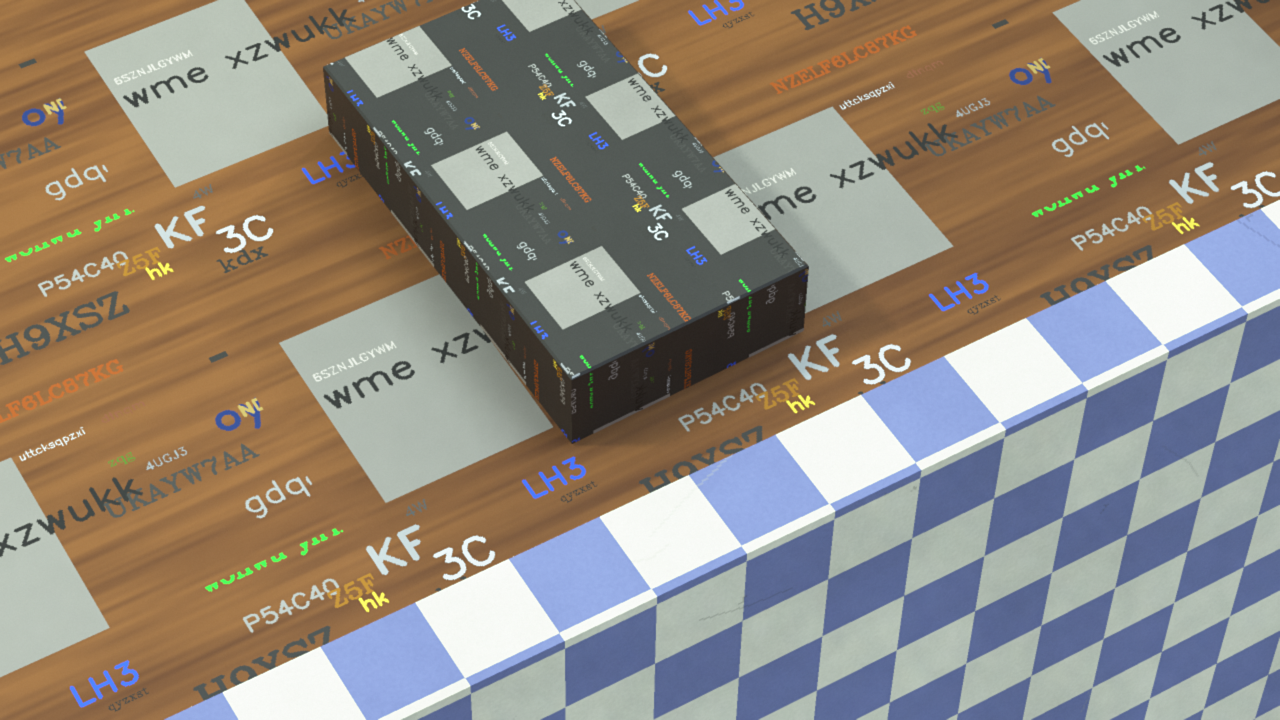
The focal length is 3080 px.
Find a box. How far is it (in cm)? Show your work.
Position in the image: (565, 206)
Endpoints: (450, 286), (673, 112)
Size in pixels = √((673 - 450)² + (286 - 112)²) = 283 px
Actual size ≈ 10.1 cm
Distance = focal length · actual size / size in pixels = 3080 · 10.1 / 283 = 109.9 cm
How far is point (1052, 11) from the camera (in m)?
1.18
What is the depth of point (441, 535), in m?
1.02
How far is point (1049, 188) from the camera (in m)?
1.12
